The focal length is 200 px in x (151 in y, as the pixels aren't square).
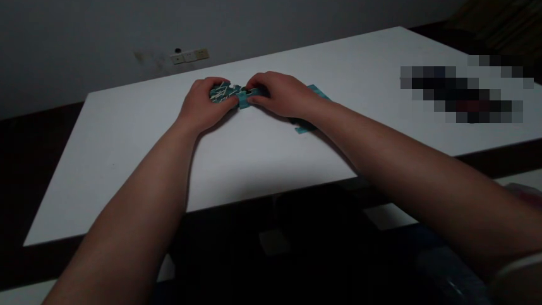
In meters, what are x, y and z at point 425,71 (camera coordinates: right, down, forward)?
(0.289, -0.206, 0.400)

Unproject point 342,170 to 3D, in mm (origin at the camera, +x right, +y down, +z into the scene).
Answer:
(102, 32, 326)

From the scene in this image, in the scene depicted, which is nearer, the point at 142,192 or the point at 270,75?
the point at 142,192

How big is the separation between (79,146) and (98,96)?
7.87 inches

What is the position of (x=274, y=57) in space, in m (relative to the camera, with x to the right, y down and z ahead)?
(0.012, -0.312, 0.452)

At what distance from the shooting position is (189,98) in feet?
1.015

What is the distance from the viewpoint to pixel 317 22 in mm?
1193

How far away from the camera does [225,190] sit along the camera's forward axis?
306mm

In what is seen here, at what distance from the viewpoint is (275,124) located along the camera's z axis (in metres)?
0.365

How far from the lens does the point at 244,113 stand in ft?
1.246

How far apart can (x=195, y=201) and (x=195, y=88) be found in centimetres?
24.6

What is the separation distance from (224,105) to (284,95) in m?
0.104

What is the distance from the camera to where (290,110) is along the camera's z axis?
31.2 cm

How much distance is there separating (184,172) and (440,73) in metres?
0.504

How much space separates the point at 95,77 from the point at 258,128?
57.37 inches

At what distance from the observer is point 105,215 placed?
22.3 centimetres

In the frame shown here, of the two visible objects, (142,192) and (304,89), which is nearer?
(142,192)

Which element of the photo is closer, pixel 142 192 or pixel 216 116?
pixel 142 192

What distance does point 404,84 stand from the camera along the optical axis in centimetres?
42.5

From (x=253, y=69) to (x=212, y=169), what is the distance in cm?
33.9

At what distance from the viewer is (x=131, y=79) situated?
3.615 feet
